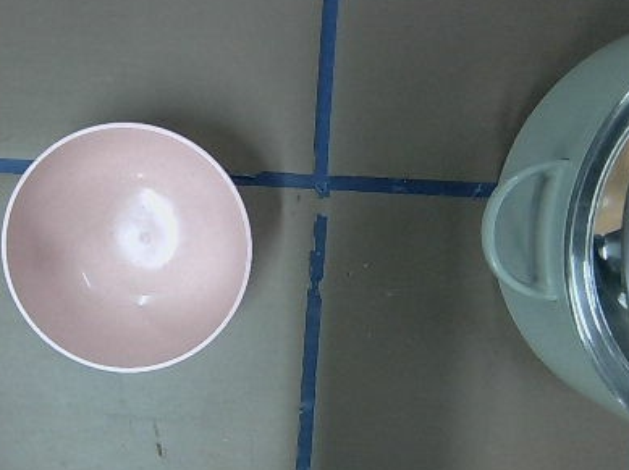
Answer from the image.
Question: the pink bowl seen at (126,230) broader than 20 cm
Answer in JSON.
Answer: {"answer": false}

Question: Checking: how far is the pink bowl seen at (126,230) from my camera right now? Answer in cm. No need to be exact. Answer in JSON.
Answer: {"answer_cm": 51}

